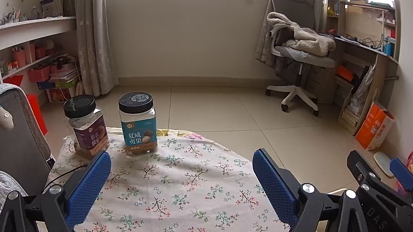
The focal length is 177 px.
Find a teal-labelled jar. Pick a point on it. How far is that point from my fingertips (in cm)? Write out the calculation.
Where the fingertips would meet: pixel (181, 149), depth ≈ 13.1 cm
Teal-labelled jar: pixel (138, 124), depth ≈ 43.7 cm
Forward = object depth - fingertip depth = 43.7 - 13.1 = 30.6 cm
Right of the fingertips ≈ -11.3 cm
Down from the fingertips ≈ 1.9 cm
Total distance = sqrt(forward^2 + right^2 + down^2) = sqrt(30.6^2 + (-11.3)^2 + 1.9^2) = 32.7 cm
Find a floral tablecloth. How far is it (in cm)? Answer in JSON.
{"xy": [174, 202], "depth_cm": 34.6}
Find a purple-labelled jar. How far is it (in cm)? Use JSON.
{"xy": [86, 125], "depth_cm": 39.8}
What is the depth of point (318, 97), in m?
1.405
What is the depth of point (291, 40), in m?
1.147
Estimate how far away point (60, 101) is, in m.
1.366
